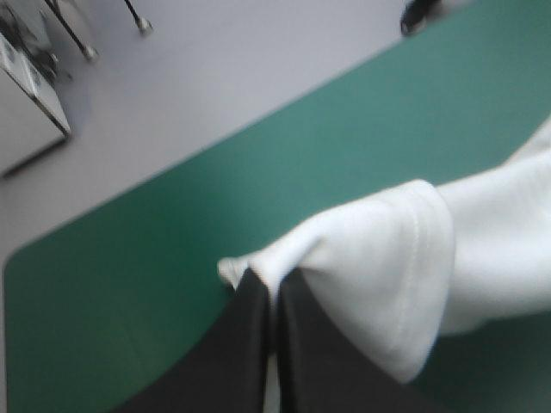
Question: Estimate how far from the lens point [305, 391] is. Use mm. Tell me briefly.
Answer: Approximately 63 mm.

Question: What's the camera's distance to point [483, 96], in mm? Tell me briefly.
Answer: 643 mm.

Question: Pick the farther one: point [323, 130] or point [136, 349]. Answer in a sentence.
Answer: Point [323, 130] is more distant.

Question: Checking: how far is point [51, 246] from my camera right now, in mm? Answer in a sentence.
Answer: Its depth is about 707 mm.

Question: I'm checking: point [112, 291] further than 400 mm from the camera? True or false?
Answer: true

